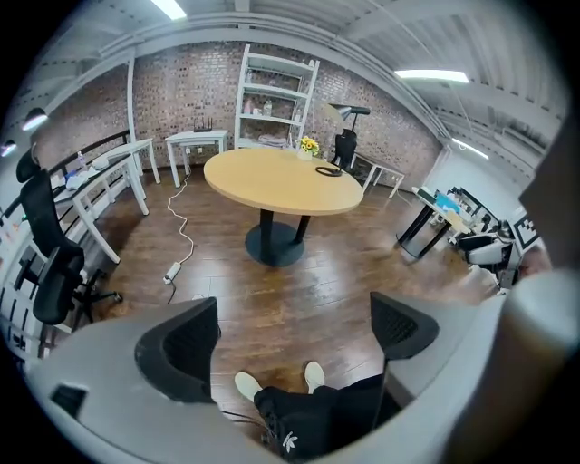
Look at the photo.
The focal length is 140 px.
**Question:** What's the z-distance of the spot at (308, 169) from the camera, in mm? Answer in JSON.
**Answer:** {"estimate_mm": 919}

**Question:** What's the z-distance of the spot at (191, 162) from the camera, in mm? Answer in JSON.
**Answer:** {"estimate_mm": 2275}

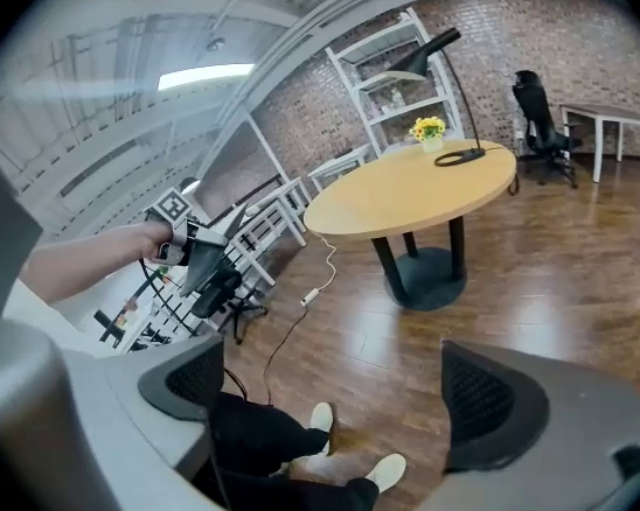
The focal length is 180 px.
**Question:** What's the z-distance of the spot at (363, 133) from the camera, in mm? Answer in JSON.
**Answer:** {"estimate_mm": 2424}

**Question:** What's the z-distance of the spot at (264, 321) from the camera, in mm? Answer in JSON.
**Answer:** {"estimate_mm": 1830}

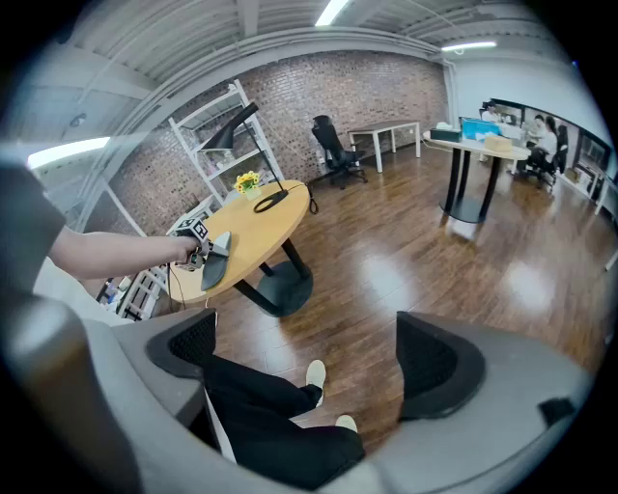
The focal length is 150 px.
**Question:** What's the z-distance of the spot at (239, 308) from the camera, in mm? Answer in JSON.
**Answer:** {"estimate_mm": 1367}

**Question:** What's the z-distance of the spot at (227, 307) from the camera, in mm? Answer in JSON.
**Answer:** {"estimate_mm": 1424}

